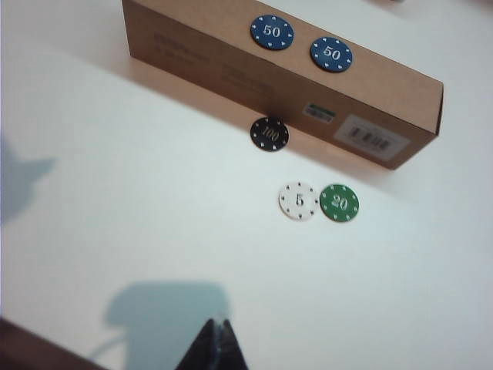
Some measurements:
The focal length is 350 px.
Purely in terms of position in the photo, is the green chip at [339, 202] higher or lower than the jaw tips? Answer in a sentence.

The green chip at [339, 202] is higher in the photo.

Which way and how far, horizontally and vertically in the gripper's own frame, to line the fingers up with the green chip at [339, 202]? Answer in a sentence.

Go 8.8cm to the right and 10.6cm down.

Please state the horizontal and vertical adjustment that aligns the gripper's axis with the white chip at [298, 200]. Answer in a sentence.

You'd move 4.9cm to the right and 10.1cm down.

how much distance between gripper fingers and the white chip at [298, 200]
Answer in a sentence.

I'd put it at 23.5cm.

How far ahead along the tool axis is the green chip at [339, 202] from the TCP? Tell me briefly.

21.3cm.

